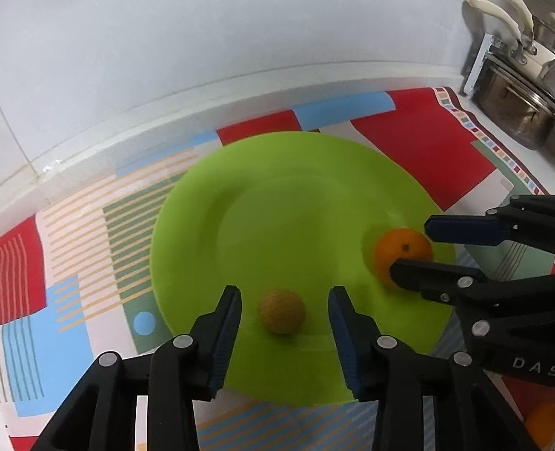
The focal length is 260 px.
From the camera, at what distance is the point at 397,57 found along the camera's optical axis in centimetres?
29.3

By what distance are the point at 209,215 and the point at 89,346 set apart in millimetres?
133

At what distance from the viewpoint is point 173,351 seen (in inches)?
2.82

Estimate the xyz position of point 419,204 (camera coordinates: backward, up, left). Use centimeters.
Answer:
(-19.2, 1.7, -11.7)

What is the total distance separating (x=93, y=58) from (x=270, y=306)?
0.741ft

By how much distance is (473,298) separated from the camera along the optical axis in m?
0.078

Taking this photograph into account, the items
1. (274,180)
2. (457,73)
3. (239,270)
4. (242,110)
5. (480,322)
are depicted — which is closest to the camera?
(480,322)

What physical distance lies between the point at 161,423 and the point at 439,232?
16.9cm

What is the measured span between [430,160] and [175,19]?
29.2 centimetres

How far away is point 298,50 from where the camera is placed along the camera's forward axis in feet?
0.754

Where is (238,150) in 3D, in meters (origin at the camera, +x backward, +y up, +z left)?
(-0.216, 0.064, 0.034)

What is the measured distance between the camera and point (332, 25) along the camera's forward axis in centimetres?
21.8

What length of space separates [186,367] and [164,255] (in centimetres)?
10.1

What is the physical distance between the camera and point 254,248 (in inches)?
7.07

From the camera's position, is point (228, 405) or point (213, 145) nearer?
point (228, 405)

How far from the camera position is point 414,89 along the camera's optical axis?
33.0 cm

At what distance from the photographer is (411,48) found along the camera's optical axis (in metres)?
0.287

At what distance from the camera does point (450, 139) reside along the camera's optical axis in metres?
0.286

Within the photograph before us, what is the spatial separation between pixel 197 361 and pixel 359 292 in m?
0.118

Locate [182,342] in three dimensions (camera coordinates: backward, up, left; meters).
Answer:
(-0.077, -0.039, 0.032)

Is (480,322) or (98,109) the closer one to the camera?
(480,322)

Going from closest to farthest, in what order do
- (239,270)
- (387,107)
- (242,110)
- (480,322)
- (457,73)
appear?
(480,322), (239,270), (242,110), (387,107), (457,73)

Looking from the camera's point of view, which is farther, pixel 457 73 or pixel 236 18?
pixel 457 73
